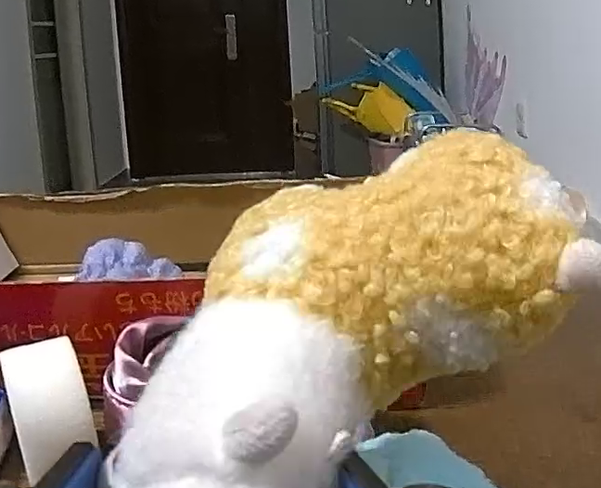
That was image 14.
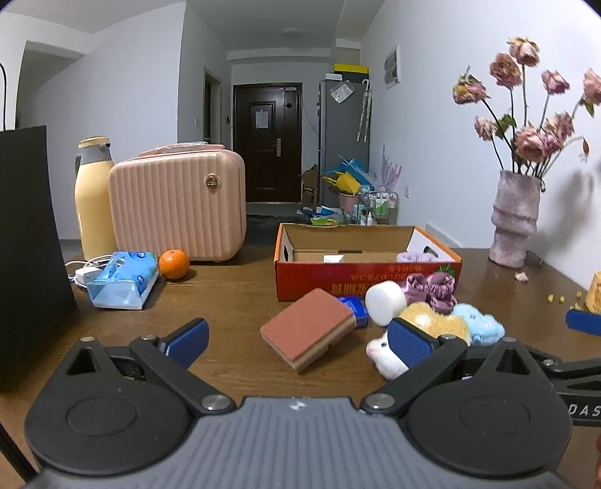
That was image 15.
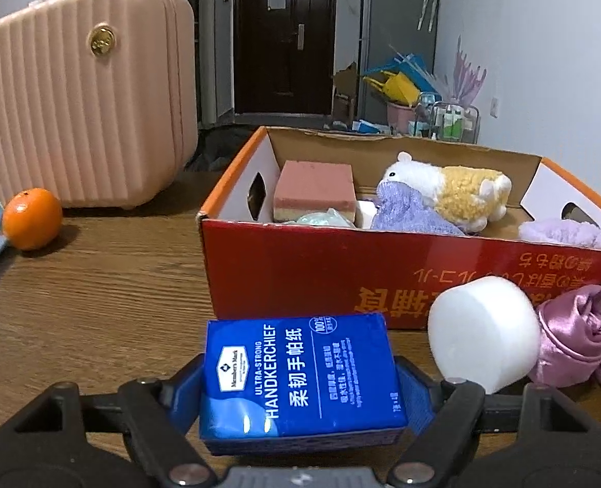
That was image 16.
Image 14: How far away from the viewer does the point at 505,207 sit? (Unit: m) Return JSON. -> {"result_m": 0.13}
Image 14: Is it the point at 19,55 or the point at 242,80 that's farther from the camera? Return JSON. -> {"result": "point at 242,80"}
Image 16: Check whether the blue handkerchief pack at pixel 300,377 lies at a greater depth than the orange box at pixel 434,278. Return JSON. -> {"result": false}
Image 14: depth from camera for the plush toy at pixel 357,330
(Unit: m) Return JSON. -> {"result_m": 0.14}
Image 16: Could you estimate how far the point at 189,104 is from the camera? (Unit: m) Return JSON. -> {"result_m": 0.40}
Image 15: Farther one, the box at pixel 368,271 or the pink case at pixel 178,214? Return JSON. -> {"result": "pink case"}
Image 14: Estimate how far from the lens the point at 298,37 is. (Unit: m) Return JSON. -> {"result_m": 4.64}
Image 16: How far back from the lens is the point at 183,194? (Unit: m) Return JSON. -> {"result_m": 0.42}
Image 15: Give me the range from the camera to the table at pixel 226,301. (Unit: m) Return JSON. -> {"result_m": 0.45}
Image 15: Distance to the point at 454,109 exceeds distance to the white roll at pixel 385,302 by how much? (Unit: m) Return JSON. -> {"result_m": 0.78}
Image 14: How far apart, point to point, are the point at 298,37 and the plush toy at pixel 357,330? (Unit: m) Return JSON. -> {"result_m": 4.72}
